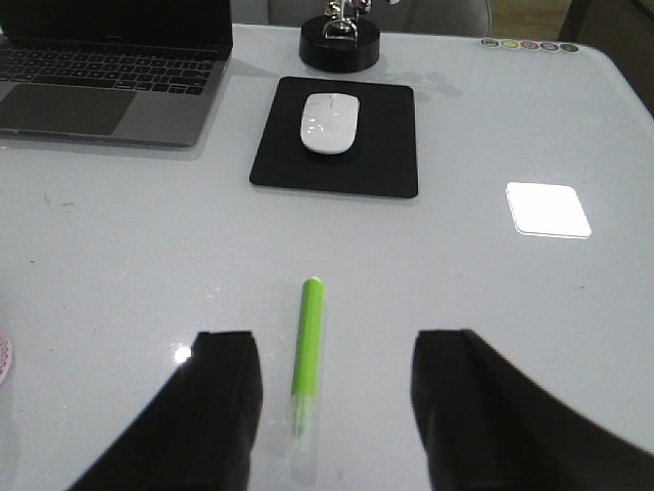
Where along the depth axis is the point at [497, 134], counting from the camera? Give it in cm.
=> From the lens, the point at [497, 134] is about 56.5 centimeters away.
Could you tell me how far apart the point at [507, 199] and the point at [586, 69] really are? Give it in cm.
=> The actual distance between the point at [507, 199] and the point at [586, 69] is close to 32.3 centimeters.
What's the distance from my viewpoint to the point at [586, 69]? Give it in cm.
=> From the lens, the point at [586, 69] is about 68.2 centimeters away.
From this vantage point, how far off is the point at [342, 104]? Give it in cm.
=> Looking through the camera, the point at [342, 104] is about 54.5 centimeters away.
What's the range from the camera to the point at [188, 123]? Give it in cm.
=> The point at [188, 123] appears at a camera distance of 53.8 centimeters.
What's the camera-distance offset of the point at [507, 199] beyond the point at [191, 313]? Give it in cm.
=> How much farther the point at [507, 199] is than the point at [191, 313] from the camera: 10.7 centimeters.
How much distance separates the camera from the point at [572, 421]? Give it in cm.
=> From the lens, the point at [572, 421] is about 7.8 centimeters away.
